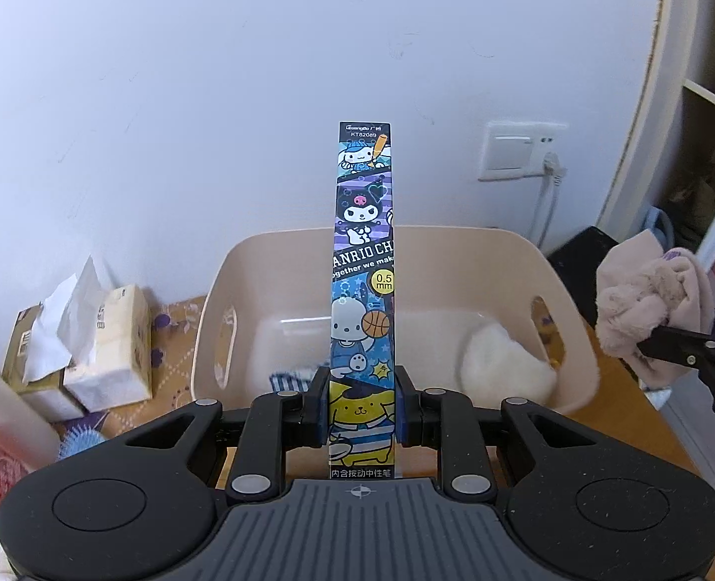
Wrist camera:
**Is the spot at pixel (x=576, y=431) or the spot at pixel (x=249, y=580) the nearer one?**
spot at pixel (x=249, y=580)

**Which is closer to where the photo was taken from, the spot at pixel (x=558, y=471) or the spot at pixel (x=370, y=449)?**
spot at pixel (x=558, y=471)

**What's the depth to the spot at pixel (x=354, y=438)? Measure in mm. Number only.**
118

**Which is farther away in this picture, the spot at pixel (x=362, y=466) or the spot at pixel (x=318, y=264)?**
spot at pixel (x=318, y=264)

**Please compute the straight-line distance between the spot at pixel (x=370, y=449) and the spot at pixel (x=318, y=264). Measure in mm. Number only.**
253

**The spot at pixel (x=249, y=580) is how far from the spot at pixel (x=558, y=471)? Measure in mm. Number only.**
59

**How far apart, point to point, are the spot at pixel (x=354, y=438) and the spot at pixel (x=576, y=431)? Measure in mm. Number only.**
71

